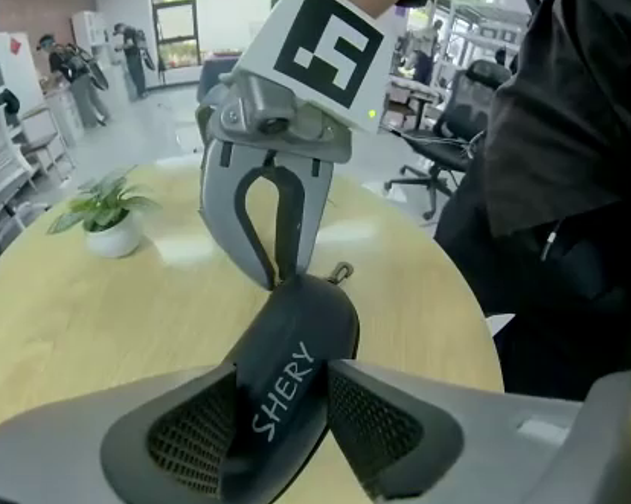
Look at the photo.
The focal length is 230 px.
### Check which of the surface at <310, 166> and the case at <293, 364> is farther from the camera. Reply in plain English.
The surface at <310, 166>, by depth.

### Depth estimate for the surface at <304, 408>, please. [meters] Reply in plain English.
Roughly 0.106 m from the viewpoint.

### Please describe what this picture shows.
Two grippers meet at a black case with SHERY written on it, above a round light wood table with a small potted plant, while people and office furniture can be seen in the room behind.

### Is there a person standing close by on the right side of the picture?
Yes, someone in dark clothing is close by on the right.

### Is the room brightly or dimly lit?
The room is brightly lit.

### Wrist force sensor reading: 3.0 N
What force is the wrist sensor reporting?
The wrist sensor is reporting 3.0 N.

